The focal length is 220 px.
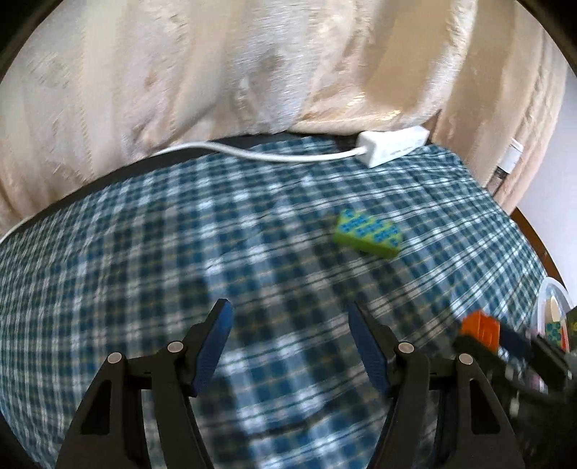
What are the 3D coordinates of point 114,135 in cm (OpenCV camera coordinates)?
(-24.2, -15.1, 20.8)

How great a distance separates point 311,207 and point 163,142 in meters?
0.233

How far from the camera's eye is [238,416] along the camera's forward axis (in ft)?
0.351

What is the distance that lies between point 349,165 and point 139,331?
11.70 inches

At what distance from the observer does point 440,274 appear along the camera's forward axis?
0.586ft

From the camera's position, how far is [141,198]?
0.221 metres

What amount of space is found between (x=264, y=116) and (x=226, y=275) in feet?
0.684

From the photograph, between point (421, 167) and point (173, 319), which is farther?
point (421, 167)

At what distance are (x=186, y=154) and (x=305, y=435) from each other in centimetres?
34.1

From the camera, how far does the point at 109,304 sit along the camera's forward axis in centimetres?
14.1

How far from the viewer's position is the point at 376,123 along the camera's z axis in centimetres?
25.1

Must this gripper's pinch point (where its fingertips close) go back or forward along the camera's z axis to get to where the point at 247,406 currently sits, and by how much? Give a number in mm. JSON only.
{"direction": "back", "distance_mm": 19}

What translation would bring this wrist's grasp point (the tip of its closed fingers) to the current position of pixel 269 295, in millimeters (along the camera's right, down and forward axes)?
(-14, 3, 32)

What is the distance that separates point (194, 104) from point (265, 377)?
0.968ft

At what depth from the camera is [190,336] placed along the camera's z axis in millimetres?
82

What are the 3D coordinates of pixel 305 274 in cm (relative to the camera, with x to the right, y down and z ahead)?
(1.3, 2.3, 17.5)

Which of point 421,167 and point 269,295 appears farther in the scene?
point 421,167

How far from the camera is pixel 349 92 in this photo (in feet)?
0.904

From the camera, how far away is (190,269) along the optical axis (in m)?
0.171

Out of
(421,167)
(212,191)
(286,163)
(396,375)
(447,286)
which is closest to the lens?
(396,375)

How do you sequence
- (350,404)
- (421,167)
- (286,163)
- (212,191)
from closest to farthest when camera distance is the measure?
(350,404) < (212,191) < (286,163) < (421,167)

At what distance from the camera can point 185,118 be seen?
9.25 inches

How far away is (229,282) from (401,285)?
0.143 metres

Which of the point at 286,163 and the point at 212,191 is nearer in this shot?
the point at 212,191

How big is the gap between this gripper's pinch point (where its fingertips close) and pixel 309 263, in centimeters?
5.7

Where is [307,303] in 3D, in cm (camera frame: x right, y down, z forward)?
(1.3, 4.3, 16.0)

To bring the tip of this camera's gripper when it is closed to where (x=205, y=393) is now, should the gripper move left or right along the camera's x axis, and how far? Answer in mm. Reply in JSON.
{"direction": "left", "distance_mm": 55}
